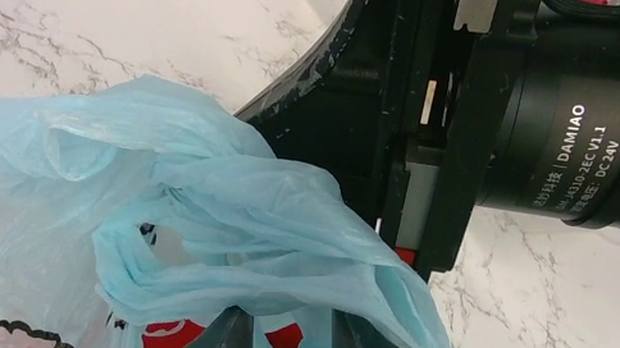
Question: How close are the fingertips to the plastic bag located at (50, 227), distance-wise? Tell me briefly.
Answer: 8.7 cm, roughly.

